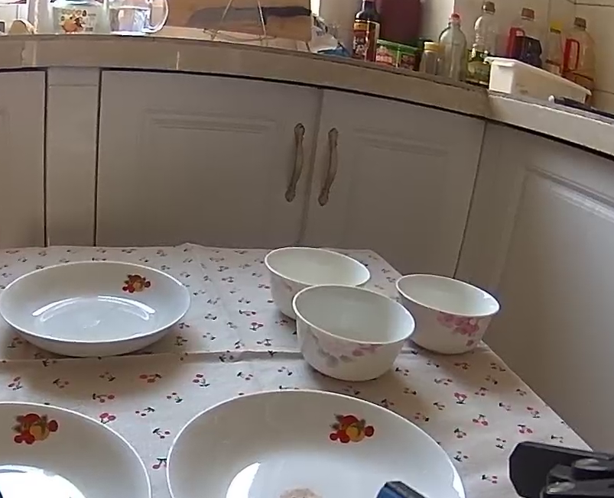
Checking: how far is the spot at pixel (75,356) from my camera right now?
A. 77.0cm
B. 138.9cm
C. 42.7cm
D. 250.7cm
C

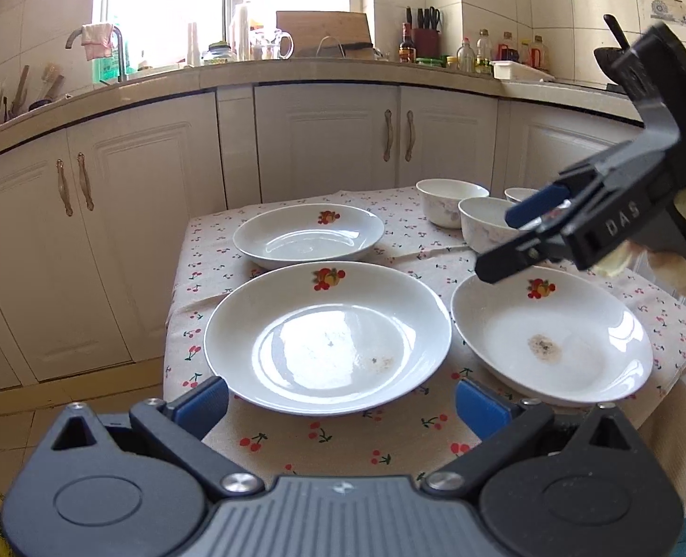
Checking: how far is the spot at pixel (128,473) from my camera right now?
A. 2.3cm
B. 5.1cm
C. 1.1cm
B

